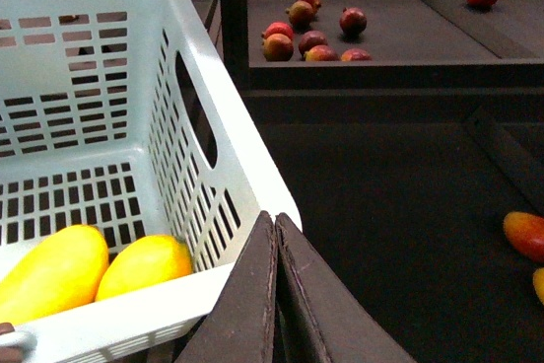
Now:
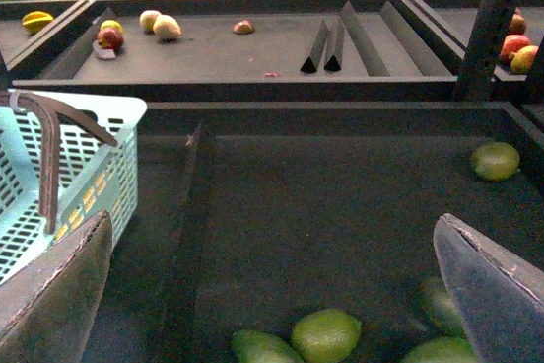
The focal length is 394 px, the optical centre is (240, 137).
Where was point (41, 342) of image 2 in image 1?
on the gripper
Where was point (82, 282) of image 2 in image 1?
on the gripper
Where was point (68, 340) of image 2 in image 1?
on the gripper
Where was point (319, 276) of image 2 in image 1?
hidden
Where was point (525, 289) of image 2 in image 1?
on the gripper
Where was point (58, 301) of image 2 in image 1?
on the gripper
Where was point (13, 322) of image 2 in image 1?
on the gripper
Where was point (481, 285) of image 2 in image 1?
on the gripper
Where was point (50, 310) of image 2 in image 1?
on the gripper
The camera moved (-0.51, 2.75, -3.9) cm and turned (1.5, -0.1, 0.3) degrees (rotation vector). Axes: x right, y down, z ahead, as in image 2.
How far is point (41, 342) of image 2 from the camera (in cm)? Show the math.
In image 1: it moves with the camera, so can't triangulate
Estimated depth ≈ 7.0 cm
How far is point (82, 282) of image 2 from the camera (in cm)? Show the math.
In image 1: it moves with the camera, so can't triangulate
Estimated depth ≈ 8.2 cm
